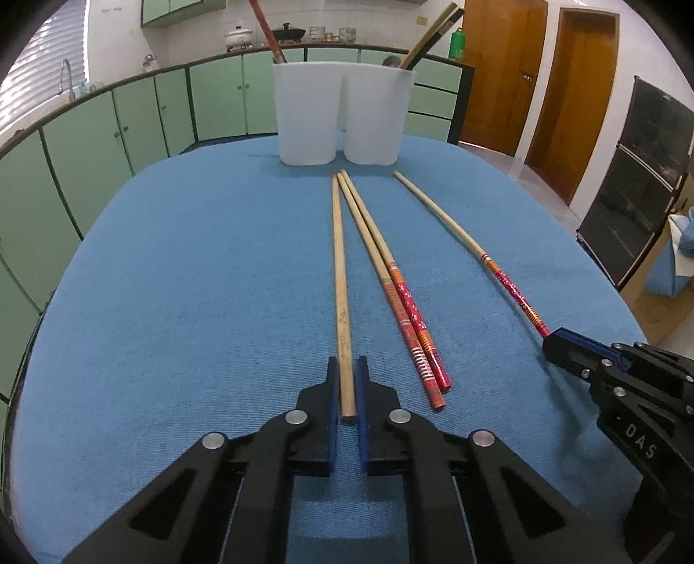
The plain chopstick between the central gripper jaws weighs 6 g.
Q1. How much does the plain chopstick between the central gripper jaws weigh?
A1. The plain chopstick weighs 6 g.

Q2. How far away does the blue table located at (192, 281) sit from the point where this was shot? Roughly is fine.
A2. Looks like 16 cm.

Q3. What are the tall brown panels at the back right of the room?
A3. They are doors.

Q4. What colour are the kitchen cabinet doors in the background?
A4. Light green

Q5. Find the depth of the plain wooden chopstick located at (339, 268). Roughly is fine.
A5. Maybe 17 cm.

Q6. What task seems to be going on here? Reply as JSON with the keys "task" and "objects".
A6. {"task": "picking up chopsticks, probably to put them in the white containers", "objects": ["chopsticks", "white containers"]}

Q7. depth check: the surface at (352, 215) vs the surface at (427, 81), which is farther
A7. I think the surface at (427, 81).

